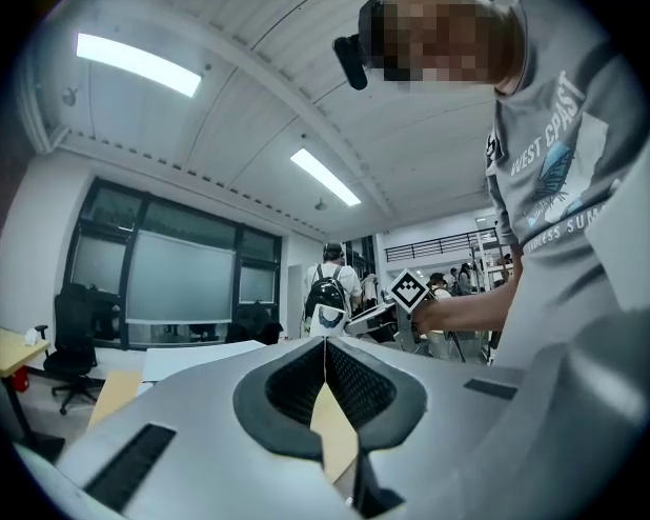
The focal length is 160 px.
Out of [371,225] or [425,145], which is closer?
[425,145]

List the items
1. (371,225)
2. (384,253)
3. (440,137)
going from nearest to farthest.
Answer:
(440,137) → (371,225) → (384,253)

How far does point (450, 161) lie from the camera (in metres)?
1.700

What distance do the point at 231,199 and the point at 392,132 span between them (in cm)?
253.7

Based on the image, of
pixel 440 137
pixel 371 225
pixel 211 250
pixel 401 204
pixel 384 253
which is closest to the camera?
pixel 440 137

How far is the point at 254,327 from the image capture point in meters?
1.220

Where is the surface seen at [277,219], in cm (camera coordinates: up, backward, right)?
(82.9, -312.4, -97.6)

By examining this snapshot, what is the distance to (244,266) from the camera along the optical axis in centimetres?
283.8

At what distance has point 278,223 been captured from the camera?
3.146m

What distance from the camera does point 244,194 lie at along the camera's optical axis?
2484 mm

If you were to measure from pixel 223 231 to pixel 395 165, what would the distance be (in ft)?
10.056

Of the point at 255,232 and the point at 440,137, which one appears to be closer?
the point at 440,137

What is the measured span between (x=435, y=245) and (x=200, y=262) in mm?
6231

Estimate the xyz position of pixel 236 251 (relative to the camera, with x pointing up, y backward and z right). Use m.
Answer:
(0.170, -2.760, -1.666)

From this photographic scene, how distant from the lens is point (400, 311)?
0.274 metres

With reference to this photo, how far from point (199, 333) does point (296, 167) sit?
9.705 ft

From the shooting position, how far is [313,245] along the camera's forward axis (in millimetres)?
4074

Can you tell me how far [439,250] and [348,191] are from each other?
4.368 m

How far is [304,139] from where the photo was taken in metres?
1.567

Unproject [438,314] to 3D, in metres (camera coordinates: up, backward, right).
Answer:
(-0.108, -0.271, 0.227)

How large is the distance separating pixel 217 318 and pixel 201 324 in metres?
0.284

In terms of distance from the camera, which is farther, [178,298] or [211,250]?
[211,250]

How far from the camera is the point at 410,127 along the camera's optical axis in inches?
52.64
